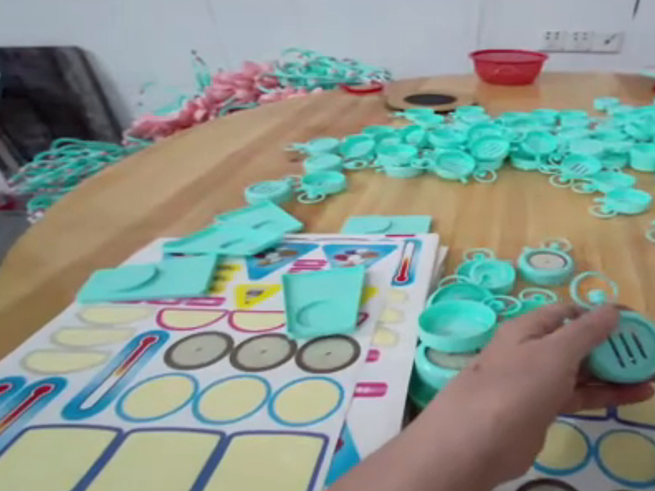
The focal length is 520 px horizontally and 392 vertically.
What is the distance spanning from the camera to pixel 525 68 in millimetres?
991

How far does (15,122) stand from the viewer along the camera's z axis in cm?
198.3

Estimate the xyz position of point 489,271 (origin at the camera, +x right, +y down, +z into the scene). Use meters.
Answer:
(0.115, 0.026, 0.365)

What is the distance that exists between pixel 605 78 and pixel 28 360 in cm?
112.7

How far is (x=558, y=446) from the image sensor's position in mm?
266

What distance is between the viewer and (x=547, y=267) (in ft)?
1.316

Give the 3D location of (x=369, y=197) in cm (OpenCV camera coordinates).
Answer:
(4.5, -7.0, 57.9)

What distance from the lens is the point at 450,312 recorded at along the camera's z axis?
326 millimetres

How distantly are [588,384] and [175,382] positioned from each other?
22.8 centimetres

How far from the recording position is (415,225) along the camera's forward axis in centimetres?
49.8

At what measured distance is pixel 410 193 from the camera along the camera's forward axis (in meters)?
0.581

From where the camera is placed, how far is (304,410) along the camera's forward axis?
0.296m

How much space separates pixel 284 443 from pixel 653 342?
19.6 cm

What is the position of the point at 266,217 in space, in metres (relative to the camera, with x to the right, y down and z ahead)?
(-0.056, -0.037, 0.551)

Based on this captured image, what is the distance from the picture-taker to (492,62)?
0.990 meters
